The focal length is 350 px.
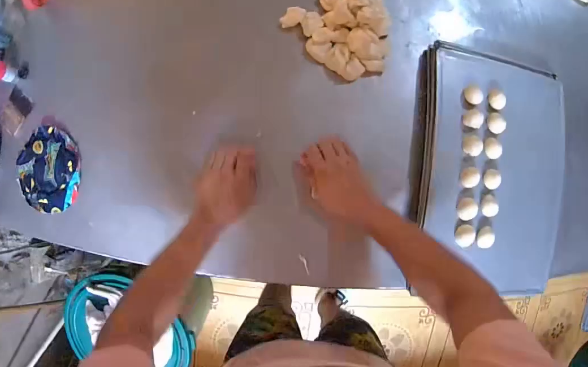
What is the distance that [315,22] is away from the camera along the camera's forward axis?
0.593 meters

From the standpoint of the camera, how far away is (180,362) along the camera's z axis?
36.73 inches

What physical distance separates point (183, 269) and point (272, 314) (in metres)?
0.383

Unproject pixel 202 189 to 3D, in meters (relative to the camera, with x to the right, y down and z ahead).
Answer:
(-0.156, 0.012, 0.577)

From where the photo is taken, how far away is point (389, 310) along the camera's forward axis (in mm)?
1484

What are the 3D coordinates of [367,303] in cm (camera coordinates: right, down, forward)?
(33.6, 54.4, 146.8)

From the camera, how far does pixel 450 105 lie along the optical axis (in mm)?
577

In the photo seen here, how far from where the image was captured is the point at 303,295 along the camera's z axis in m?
1.506

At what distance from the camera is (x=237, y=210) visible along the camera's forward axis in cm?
58.6

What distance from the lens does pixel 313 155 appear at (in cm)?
57.4

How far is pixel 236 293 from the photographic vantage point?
5.433 ft

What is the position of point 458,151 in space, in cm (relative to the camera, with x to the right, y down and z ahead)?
(30.0, -5.1, 58.0)

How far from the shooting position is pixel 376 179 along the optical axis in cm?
63.0

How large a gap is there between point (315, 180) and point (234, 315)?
4.134ft
